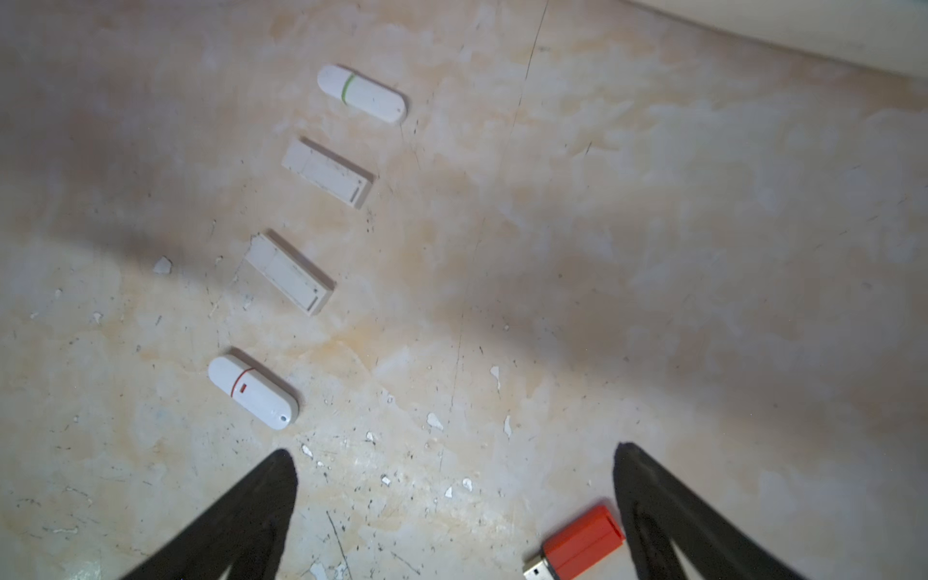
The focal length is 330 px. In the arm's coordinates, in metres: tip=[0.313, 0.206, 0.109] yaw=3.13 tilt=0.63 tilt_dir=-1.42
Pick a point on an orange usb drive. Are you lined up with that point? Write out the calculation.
Orange usb drive: at (587, 540)
Going straight down, the gripper lands at: (474, 401)
Offset right in the image: about 0.060 m
Offset up in the image: about -0.063 m
Image right, in the arm's axes = (cos(yaw), sin(yaw)) = (cos(3.13), sin(3.13)) = (-1.000, 0.012)
Image up, in the arm's axes = (-sin(yaw), cos(yaw)) = (-0.012, -1.000)
Move = offset right * image right + offset up * image up = 0.060 * (-1.000, 0.012) + (-0.063) * (-0.012, -1.000) = (-0.059, 0.064) m
Target = tip + move = (0.313, 0.206) + (-0.059, 0.064) = (0.254, 0.270) m
Distance to move = sqrt((-0.059)^2 + 0.064^2) = 0.087 m
Lined up (within 0.02 m)? 0.087 >= 0.02, so no
